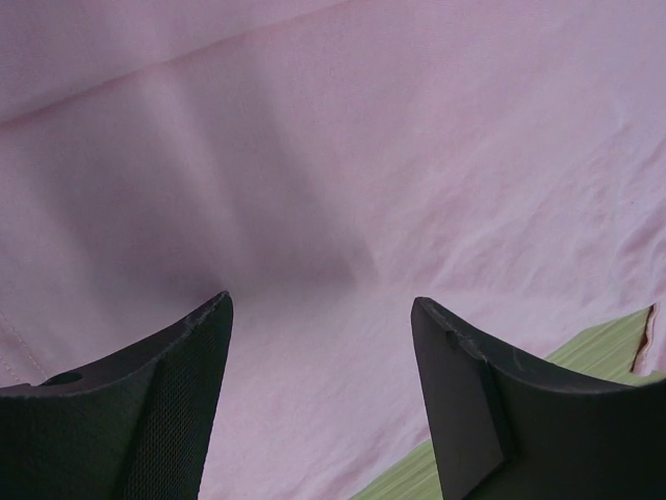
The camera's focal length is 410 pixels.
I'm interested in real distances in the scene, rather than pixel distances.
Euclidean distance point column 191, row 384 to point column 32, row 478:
5.1 cm
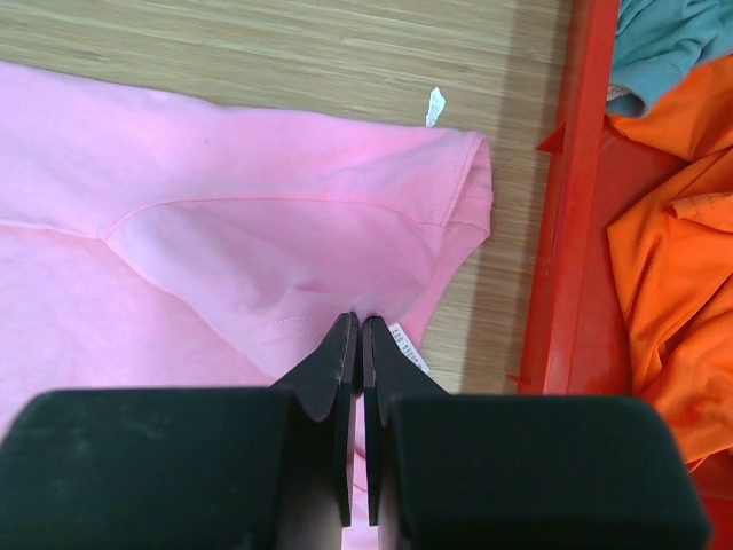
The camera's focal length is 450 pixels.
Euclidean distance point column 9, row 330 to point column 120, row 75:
17.6 cm
